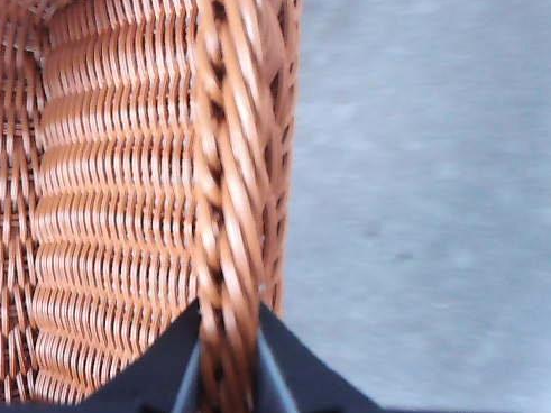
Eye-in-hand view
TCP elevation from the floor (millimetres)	205
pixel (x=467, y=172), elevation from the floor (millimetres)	0
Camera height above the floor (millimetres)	334
